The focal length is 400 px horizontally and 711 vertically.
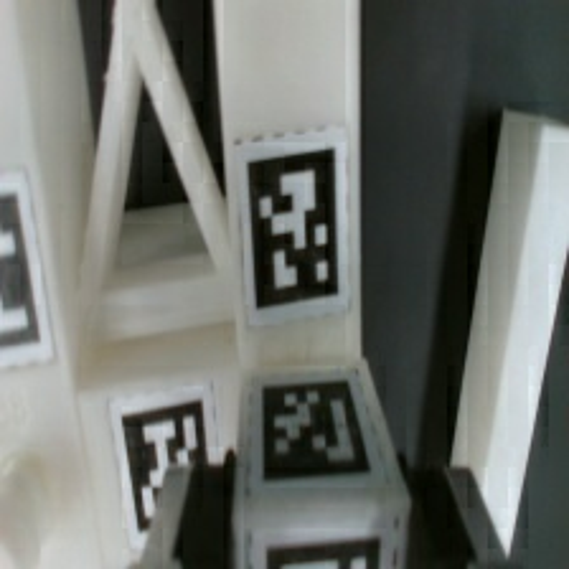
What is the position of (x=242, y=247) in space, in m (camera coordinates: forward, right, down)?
(0.093, -0.011, -0.004)

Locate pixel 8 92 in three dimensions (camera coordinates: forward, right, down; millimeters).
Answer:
(85, -59, -22)

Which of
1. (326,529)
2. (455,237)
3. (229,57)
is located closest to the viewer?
(326,529)

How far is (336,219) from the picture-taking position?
3.64 inches

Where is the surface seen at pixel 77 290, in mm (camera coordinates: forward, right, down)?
(101, -53, 2)

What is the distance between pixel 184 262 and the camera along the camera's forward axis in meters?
0.106

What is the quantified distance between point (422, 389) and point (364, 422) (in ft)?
0.507

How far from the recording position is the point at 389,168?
193mm

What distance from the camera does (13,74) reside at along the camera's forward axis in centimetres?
8.4

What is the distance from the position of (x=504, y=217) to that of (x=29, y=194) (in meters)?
0.185

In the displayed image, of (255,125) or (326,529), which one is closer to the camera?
(326,529)

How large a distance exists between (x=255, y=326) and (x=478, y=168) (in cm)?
14.5

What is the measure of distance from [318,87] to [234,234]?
2.6 cm

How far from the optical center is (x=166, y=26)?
17.4 cm

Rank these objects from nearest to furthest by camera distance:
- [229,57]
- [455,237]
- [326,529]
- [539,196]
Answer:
1. [326,529]
2. [229,57]
3. [539,196]
4. [455,237]

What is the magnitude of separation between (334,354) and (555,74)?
0.521 ft

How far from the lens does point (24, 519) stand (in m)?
0.092

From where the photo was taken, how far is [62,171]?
99 millimetres

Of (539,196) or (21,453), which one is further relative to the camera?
(539,196)

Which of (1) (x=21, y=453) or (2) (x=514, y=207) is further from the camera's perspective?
(2) (x=514, y=207)

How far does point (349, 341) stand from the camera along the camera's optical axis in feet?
0.322

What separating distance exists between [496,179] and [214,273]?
0.152 meters

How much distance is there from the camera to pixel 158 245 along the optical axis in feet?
0.405
